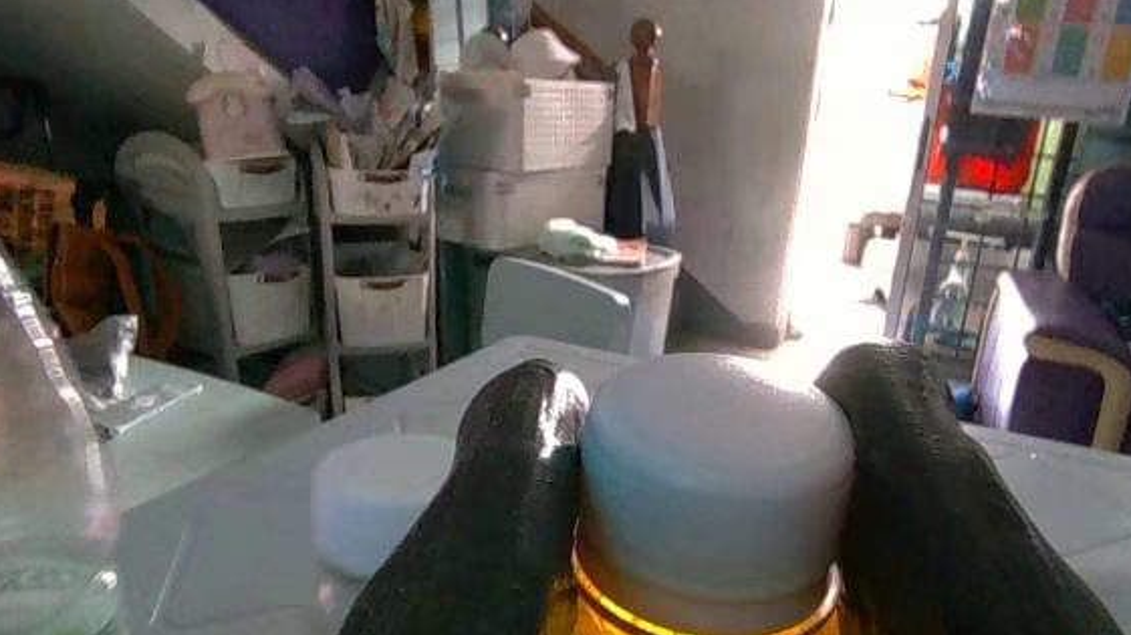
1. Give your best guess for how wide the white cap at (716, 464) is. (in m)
approximately 0.025 m
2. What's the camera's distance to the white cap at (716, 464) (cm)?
approximately 7.4 cm
